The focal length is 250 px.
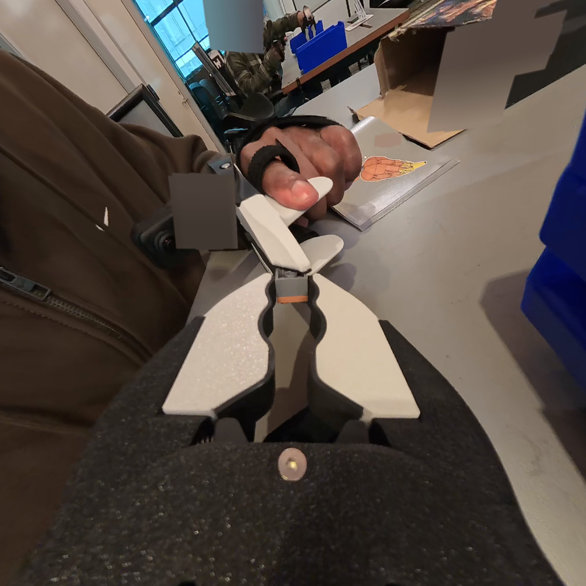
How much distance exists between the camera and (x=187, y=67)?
3741 millimetres

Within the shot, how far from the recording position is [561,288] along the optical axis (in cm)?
10.3

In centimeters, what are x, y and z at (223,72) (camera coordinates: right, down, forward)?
(-44.1, -140.1, 156.0)

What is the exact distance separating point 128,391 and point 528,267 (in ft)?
0.76

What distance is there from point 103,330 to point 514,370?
0.951 ft

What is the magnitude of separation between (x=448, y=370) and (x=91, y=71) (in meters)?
3.43

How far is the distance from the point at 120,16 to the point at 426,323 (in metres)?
4.42

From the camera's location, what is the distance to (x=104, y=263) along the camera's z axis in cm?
22.9

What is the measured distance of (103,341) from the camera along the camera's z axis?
0.21 metres

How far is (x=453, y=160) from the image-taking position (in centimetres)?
26.1

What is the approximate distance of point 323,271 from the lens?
0.25m

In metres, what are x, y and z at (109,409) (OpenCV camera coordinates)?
(-0.047, 0.030, 0.063)

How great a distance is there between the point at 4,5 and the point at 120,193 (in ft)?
9.70

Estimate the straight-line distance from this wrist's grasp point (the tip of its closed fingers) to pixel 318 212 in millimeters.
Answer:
83

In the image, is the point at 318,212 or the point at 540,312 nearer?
the point at 540,312

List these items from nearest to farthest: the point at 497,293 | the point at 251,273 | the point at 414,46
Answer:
the point at 497,293, the point at 251,273, the point at 414,46

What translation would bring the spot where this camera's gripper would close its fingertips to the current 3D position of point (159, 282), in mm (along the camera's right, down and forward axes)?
(-152, -3, 135)

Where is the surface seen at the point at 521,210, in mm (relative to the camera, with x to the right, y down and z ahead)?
(180, -65, 194)

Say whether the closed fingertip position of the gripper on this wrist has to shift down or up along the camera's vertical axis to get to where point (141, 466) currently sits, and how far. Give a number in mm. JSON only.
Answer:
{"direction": "down", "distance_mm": 45}

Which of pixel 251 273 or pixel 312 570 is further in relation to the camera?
pixel 251 273

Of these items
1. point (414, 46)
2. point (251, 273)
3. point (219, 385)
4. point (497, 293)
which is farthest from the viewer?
point (414, 46)

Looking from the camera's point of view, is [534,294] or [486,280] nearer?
[534,294]

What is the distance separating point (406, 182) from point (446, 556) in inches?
11.98

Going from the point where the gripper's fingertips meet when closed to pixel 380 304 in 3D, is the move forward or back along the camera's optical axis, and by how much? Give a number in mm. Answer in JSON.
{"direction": "forward", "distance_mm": 54}

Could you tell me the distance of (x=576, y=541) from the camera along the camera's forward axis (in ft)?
0.32

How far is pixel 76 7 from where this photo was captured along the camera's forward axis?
208.5 centimetres

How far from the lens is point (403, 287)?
199 millimetres
